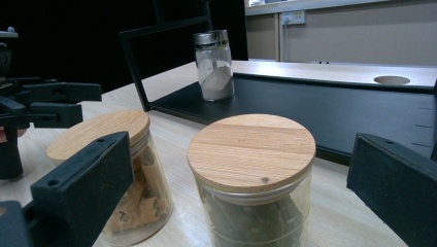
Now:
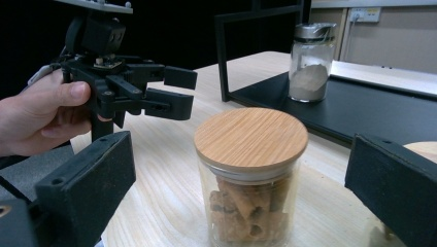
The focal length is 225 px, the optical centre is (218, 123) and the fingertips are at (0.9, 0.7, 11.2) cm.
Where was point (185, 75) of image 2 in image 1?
[87, 89]
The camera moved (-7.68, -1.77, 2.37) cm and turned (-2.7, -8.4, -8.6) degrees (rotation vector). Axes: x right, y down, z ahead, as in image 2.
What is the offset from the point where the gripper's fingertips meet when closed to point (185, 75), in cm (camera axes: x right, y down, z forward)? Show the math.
In image 1: (87, 89)
Lens distortion: small
Corrected for the turn = (87, 89) rotated by (2.7, 8.4, 8.6) degrees = (134, 65)
Disparity in x = 134 - 185 = -51 px
Pixels from centre = 134 - 218 = -84 px
Depth = (focal length × move right - pixels from centre × move ahead) / disparity = (225 × (-7.68) - (-84) × 2.37) / (-51) = (-1728 - (-199.08)) / (-51) = -1528.92 / (-51) = 30.0 cm
Right of the camera = (x - centre x) × depth / focal length = (185 - 218) × 30.0 / 225 = -4.4 cm
Down from the camera = (y - centre y) × depth / focal length = (75 - 123) × 30.0 / 225 = -6.4 cm
From the fingertips = (right, down, depth) - fingertips = (-4.4, -6.4, 30.0) - (0.9, 0.7, 11.2) = (-5.3, -7.1, 18.8) cm
Between the fingers? no
